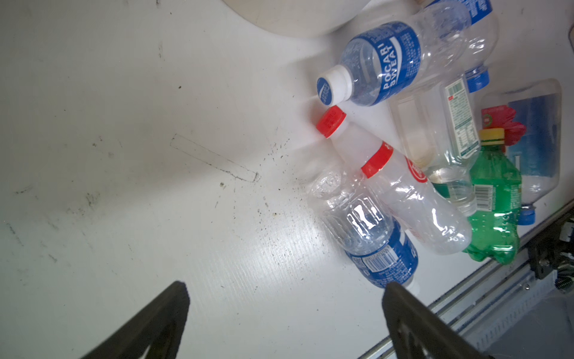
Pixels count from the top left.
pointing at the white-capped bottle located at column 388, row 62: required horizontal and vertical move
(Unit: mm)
Right 88 millimeters; up 94 millimeters
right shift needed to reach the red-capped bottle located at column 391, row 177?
Yes
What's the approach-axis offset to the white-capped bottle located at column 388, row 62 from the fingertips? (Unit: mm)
132 millimeters
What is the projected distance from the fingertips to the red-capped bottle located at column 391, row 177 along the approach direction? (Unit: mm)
116 millimeters
